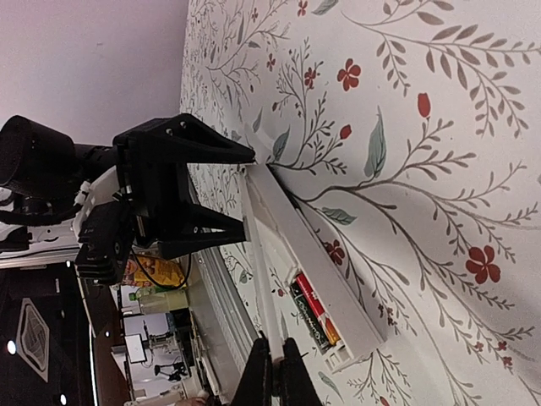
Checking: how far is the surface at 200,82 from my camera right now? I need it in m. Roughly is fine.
0.42 m
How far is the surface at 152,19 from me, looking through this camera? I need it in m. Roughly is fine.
0.54 m
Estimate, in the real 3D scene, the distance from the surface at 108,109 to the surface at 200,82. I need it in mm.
348 mm
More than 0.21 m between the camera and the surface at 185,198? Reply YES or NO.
YES
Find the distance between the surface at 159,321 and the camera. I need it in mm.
3359 mm
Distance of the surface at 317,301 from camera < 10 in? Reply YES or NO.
YES
